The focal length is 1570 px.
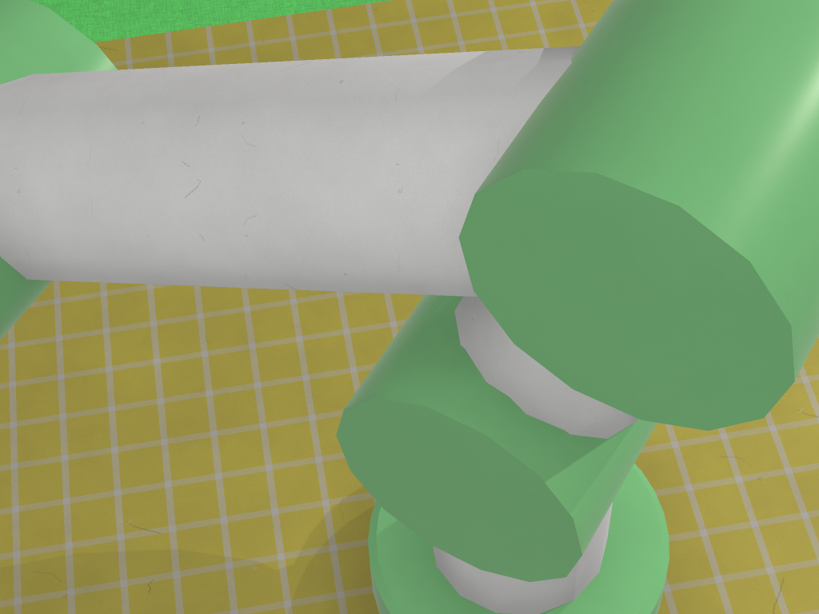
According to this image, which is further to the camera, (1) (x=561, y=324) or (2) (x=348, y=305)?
(2) (x=348, y=305)

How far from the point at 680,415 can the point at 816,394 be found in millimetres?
354

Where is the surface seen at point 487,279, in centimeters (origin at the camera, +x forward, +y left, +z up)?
(48.0, -2.4, 0.8)

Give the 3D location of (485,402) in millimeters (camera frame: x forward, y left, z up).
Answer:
(560, -27, -34)

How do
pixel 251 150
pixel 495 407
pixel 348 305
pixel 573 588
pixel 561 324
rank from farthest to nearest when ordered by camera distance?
pixel 348 305, pixel 573 588, pixel 495 407, pixel 251 150, pixel 561 324

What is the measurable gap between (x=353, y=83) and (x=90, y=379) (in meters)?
0.37

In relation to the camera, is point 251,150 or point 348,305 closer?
point 251,150

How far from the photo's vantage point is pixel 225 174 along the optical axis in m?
0.53

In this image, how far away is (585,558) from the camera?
0.68 metres

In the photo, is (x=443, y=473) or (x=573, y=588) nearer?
(x=443, y=473)

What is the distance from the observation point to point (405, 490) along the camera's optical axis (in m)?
0.62

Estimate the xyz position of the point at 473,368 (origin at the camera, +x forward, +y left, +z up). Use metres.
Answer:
(0.569, -0.023, -0.022)

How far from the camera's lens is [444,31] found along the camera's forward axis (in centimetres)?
98.0

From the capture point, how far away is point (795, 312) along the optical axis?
1.387 feet

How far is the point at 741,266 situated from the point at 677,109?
4.9 cm

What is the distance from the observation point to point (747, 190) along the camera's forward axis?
419 mm

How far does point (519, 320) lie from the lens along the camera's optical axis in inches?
19.21

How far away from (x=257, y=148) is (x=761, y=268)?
7.23 inches

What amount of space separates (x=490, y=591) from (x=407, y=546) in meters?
0.05

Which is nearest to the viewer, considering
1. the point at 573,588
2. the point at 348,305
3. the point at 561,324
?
the point at 561,324

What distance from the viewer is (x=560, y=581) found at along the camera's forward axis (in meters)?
0.69

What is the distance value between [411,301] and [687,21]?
0.42 metres

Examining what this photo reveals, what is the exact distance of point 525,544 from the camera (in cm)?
59.9
